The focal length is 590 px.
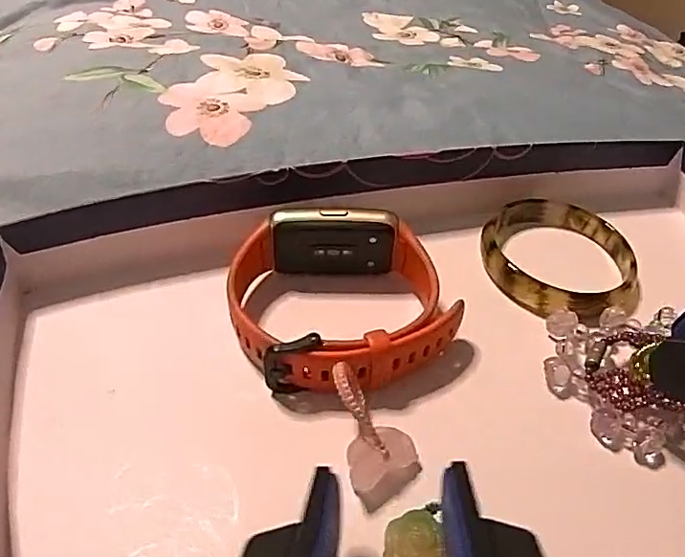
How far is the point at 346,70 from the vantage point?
20.31 inches

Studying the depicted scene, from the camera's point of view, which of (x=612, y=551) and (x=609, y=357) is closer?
(x=612, y=551)

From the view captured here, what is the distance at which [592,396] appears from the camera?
6.47 inches

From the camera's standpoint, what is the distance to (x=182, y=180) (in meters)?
0.37

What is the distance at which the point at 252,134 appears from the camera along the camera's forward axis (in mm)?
406

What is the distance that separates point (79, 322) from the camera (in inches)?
7.44

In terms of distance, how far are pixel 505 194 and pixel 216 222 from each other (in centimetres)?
11.4

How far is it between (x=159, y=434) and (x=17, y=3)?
0.77 m

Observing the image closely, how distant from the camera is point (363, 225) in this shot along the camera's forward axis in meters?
0.19

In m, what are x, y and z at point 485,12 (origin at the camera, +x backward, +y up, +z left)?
(-0.800, 0.401, -0.205)

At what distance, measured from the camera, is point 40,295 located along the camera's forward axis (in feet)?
0.64

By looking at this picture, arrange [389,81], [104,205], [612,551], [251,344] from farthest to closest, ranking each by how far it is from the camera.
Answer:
1. [389,81]
2. [104,205]
3. [251,344]
4. [612,551]

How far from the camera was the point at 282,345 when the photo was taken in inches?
6.24

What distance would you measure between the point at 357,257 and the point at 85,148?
269 mm

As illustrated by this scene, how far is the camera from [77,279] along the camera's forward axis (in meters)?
0.20

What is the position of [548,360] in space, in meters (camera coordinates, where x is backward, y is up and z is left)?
(-0.173, -0.025, -0.063)

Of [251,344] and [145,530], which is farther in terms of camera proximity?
[251,344]

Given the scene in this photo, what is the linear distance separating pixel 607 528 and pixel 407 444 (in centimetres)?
6.0

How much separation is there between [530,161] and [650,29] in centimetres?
84.9

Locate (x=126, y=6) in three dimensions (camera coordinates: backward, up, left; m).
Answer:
(-0.630, 0.334, 0.265)

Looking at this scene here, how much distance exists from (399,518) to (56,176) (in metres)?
0.33

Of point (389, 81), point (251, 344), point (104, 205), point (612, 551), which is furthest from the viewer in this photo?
point (389, 81)

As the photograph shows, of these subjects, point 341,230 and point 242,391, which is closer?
point 242,391
